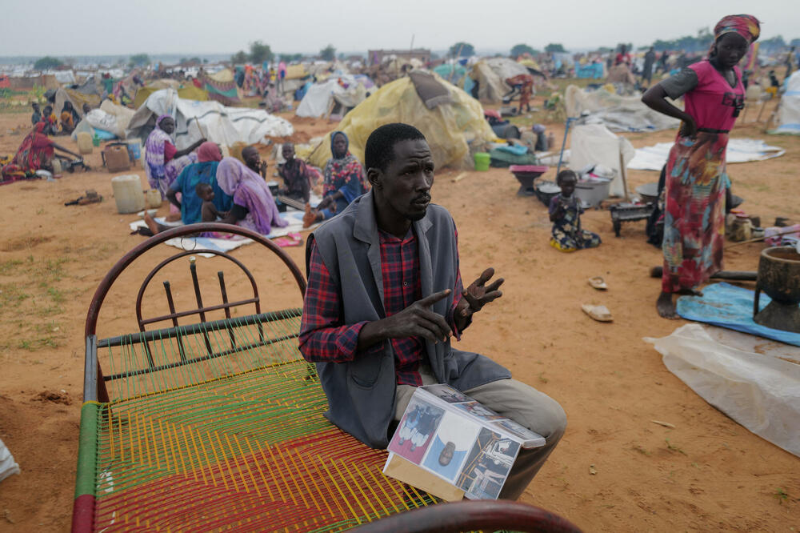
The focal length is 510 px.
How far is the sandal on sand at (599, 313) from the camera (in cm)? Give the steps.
Edge pixels: (583, 311), (612, 314)
Real size ≈ 26.3 cm
Apparent size = √((612 - 583)² + (314 - 311)²) = 29 px
Distance = focal length × real size / apparent size = 510 × 26.3 / 29 = 462.5 cm
